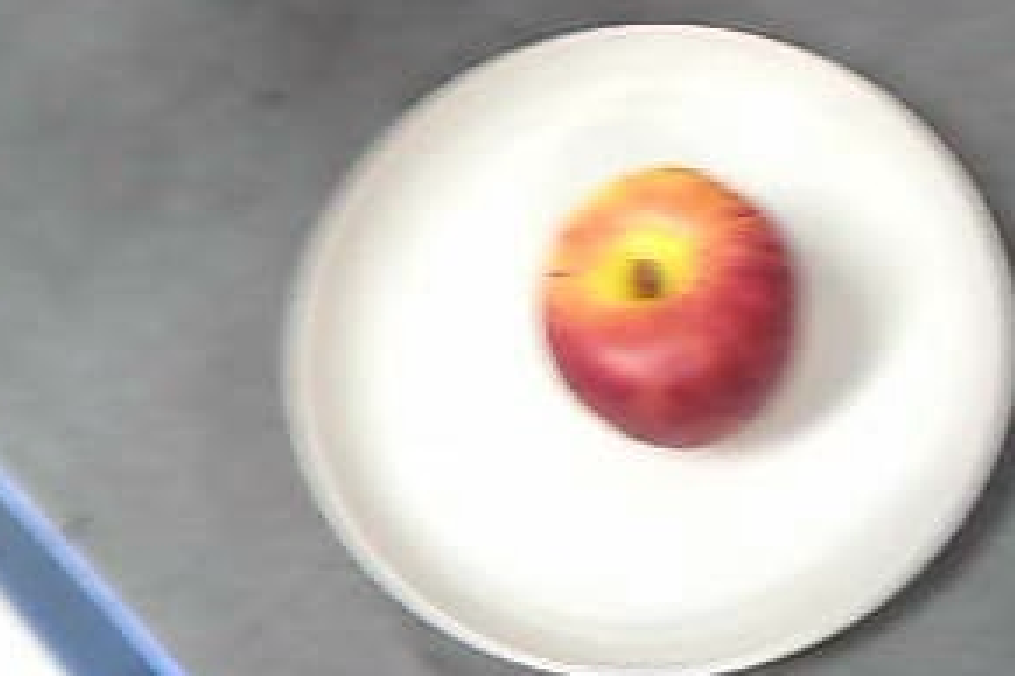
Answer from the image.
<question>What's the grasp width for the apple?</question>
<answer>6.4 centimetres</answer>
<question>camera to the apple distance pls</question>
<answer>40.8 centimetres</answer>
